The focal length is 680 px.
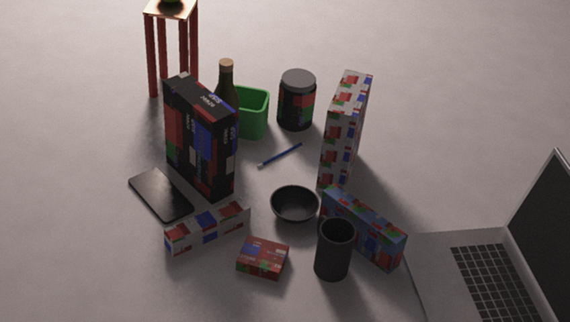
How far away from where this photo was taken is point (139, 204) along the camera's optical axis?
54.65 inches

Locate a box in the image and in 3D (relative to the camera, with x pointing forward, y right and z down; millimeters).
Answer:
(262, 258), at (1273, -42, 183)

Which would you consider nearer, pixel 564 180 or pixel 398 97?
pixel 564 180

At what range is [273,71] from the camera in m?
1.78

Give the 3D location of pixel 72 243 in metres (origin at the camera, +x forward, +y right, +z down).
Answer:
(1.301, -0.405, 0.157)

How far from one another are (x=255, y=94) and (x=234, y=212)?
0.36 metres

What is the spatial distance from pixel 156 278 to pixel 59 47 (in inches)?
32.17

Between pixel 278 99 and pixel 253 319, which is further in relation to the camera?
pixel 278 99

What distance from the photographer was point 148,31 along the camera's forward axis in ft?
5.01

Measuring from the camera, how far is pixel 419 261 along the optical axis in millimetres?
1317

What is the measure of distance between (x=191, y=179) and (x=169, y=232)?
0.18m

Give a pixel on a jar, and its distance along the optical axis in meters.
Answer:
(296, 100), 1.530 meters

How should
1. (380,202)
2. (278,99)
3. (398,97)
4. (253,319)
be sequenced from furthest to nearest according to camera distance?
(398,97)
(278,99)
(380,202)
(253,319)

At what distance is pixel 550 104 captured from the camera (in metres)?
1.76

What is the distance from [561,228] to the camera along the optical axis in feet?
4.06

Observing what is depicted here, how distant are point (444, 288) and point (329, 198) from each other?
27.4 cm

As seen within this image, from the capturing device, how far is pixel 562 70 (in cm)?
188.8

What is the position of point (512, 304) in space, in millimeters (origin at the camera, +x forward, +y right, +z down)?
(1257, 419, 266)

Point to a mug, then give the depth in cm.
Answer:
[333,253], 122.3 cm

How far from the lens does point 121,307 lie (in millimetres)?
1202
